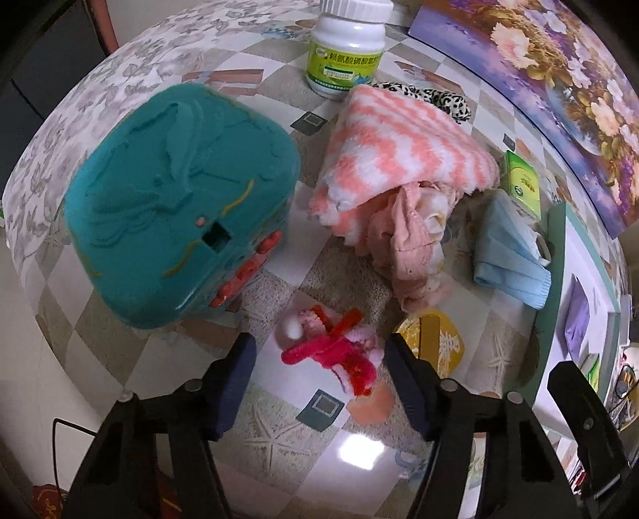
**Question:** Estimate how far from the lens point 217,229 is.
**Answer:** 60 millimetres.

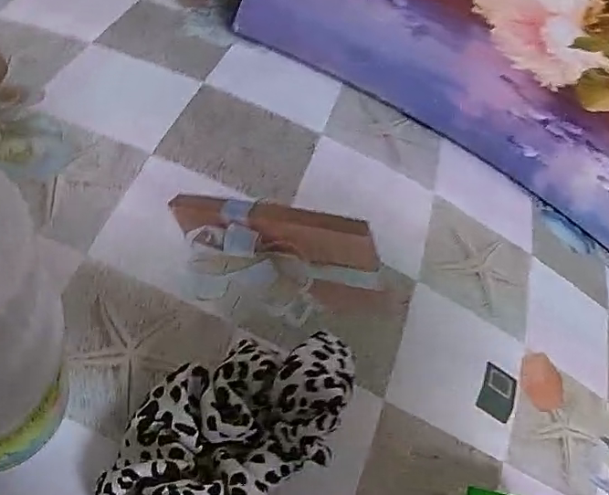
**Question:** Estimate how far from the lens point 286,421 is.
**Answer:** 169 millimetres.

